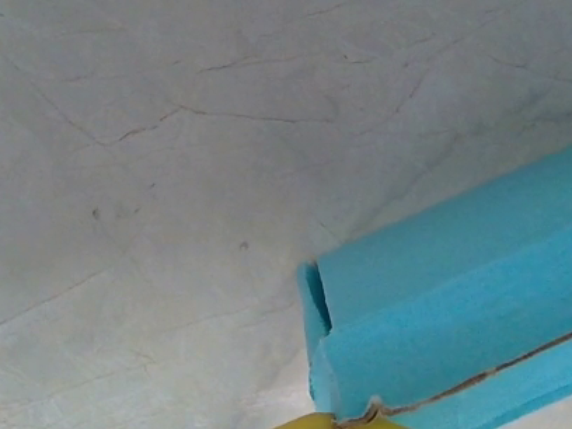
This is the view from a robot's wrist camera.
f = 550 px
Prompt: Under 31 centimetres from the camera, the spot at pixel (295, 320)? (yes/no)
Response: yes

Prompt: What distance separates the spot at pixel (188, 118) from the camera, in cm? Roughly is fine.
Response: about 23 centimetres

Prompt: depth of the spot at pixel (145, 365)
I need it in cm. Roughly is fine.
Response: about 24 centimetres

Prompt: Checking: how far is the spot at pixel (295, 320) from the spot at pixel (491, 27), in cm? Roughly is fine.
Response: about 15 centimetres

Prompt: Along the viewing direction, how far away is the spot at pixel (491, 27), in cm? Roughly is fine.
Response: about 22 centimetres

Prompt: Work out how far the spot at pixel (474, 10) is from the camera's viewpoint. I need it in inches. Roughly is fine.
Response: about 9 inches

